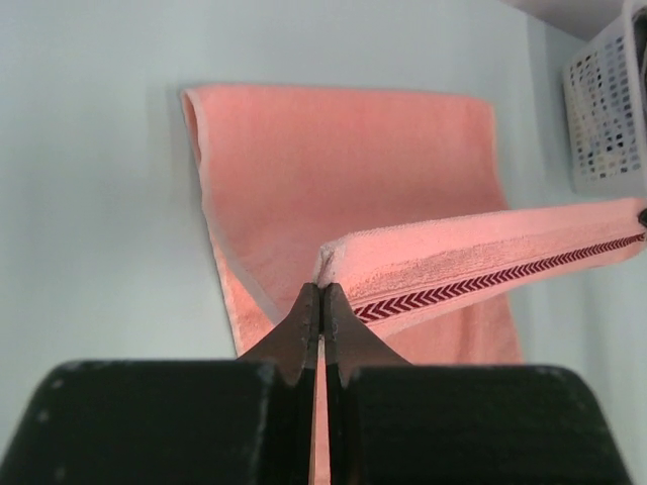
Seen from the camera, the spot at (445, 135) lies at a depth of 440 mm.
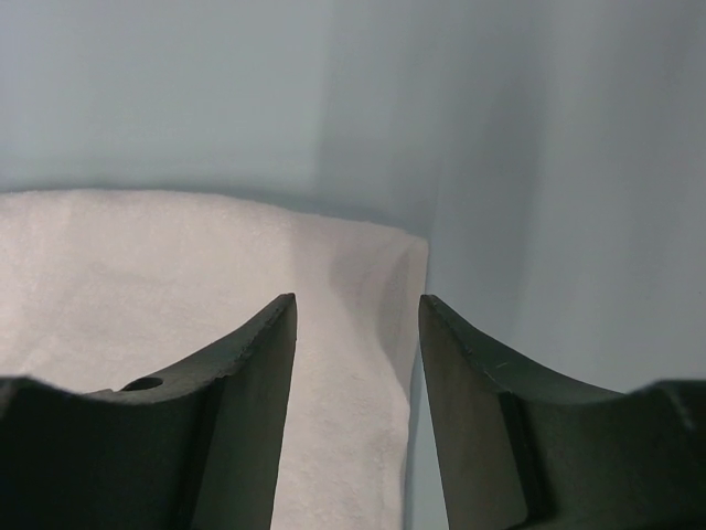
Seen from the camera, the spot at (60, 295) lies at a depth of 295 mm.
